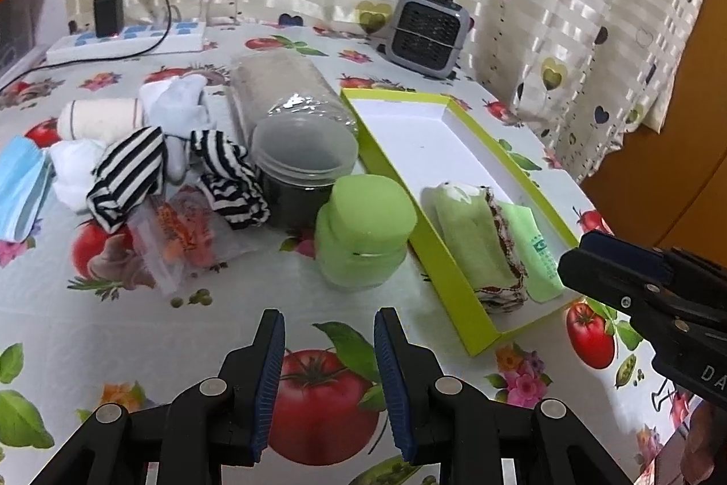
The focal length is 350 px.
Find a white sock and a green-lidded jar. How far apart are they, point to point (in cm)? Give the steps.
White sock: pixel (176, 102), depth ~ 23.8 cm
Green-lidded jar: pixel (365, 234), depth ~ 18.5 cm
Offset across the image ~ 16.6 cm
Depth offset = 23.8 - 18.5 = 5.3 cm
Distance = sqrt(offset across the image**2 + depth offset**2) = sqrt(16.6**2 + 5.3**2) = 17.4 cm
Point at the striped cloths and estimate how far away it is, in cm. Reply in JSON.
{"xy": [130, 177], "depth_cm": 19.9}
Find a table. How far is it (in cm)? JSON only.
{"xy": [110, 332], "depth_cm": 17.4}
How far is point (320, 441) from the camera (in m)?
0.161
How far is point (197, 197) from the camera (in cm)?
22.1
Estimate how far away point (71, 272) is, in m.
0.190
